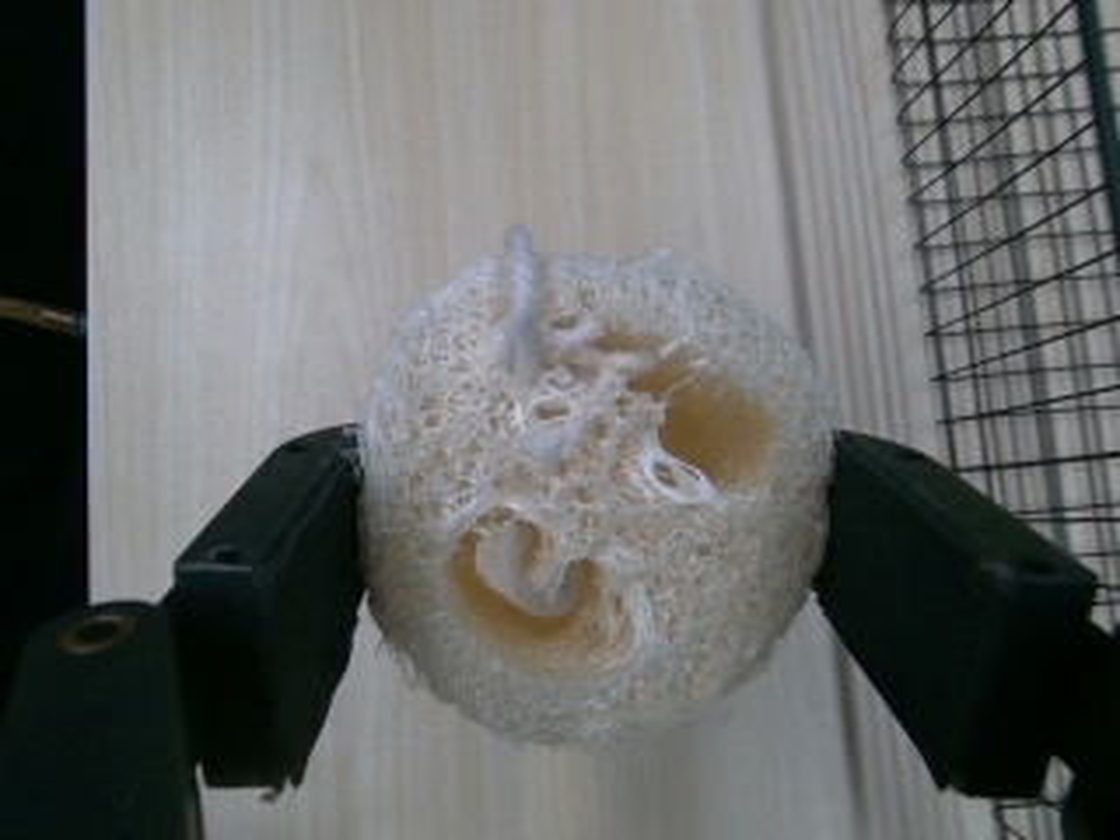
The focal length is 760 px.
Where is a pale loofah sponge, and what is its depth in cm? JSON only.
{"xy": [596, 442], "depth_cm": 8.5}
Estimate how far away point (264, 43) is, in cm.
23.3
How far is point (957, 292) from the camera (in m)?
0.222
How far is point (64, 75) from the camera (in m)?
0.330
